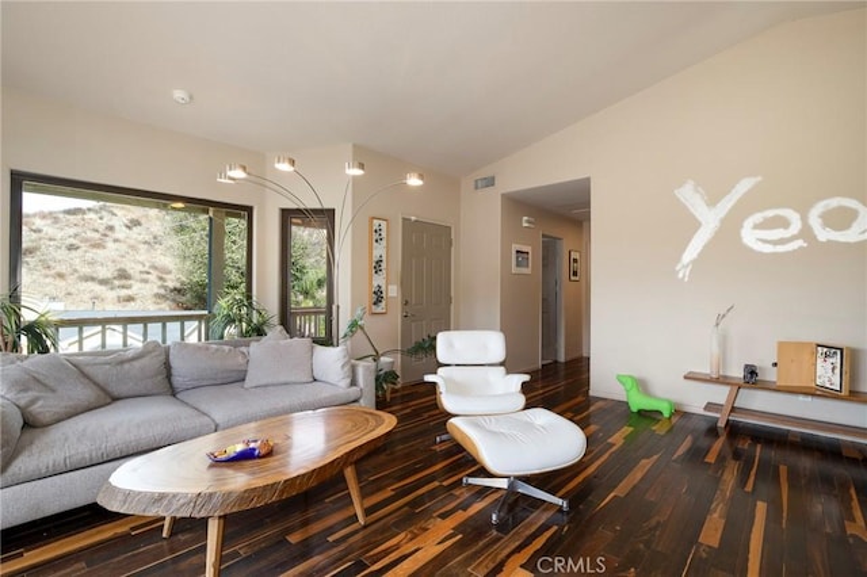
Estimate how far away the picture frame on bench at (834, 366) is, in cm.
310.5
